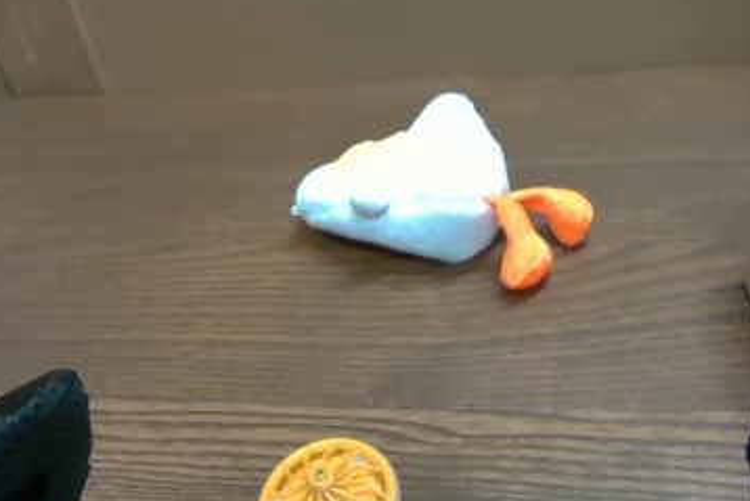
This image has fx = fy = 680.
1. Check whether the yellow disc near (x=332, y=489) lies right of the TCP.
no
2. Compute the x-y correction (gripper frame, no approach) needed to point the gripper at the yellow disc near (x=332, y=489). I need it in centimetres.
3.3 centimetres to the left; 14.1 centimetres down
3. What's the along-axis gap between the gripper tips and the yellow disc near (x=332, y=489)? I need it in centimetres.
approximately 9.8 centimetres
